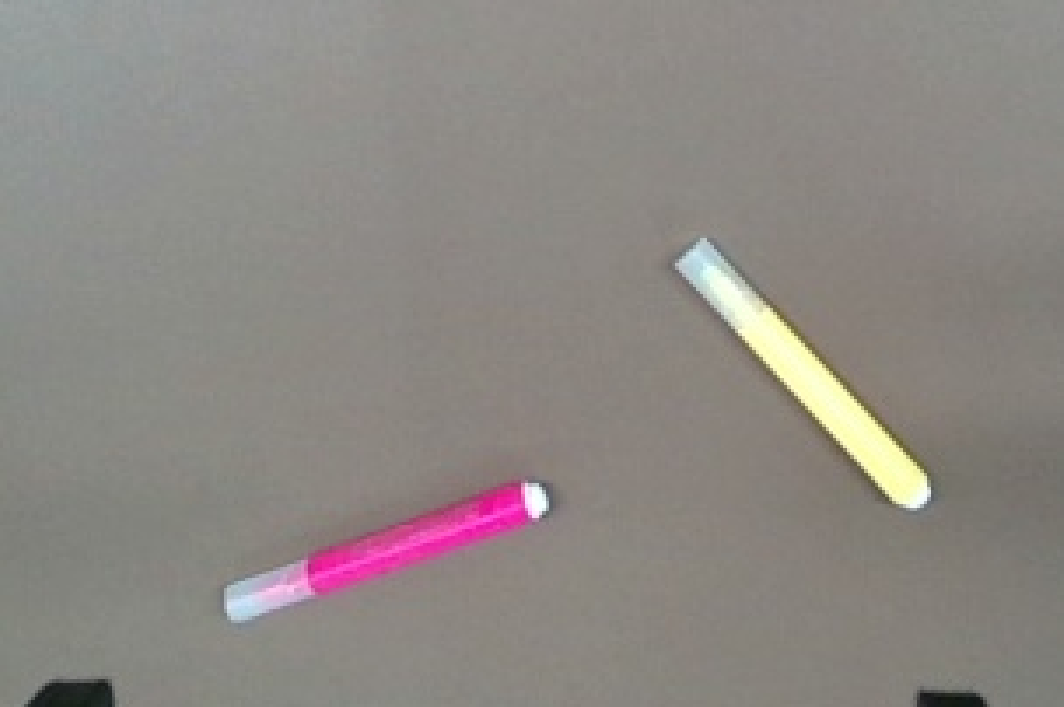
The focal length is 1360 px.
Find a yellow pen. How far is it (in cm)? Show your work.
Pixel: (705, 267)
Endpoints: (687, 249), (924, 502)
Apparent span = √((924 - 687)² + (502 - 249)²) = 347 px
Physical span ≈ 13.3 cm
Depth = focal length × physical span / apparent span = 1360 × 13.3 / 347 = 52.1 cm
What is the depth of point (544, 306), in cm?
51.7
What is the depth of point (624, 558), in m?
0.532
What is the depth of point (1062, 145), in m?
0.502
